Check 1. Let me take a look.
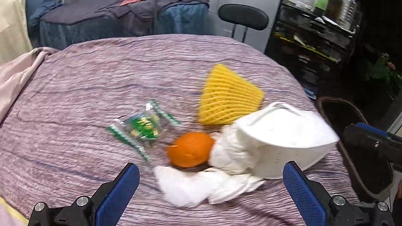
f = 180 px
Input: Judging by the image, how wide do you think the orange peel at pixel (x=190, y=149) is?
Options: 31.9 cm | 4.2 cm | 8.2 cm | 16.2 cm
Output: 4.2 cm
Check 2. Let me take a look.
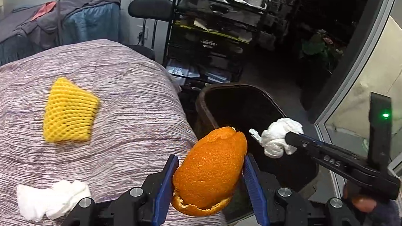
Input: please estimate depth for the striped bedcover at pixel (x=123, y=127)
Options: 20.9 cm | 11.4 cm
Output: 20.9 cm
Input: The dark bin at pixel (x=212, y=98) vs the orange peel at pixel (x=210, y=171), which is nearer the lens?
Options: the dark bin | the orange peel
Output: the orange peel
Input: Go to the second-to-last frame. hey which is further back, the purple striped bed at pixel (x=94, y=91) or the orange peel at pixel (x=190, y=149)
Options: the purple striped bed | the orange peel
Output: the purple striped bed
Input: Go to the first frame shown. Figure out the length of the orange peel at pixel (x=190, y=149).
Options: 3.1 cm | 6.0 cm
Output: 6.0 cm
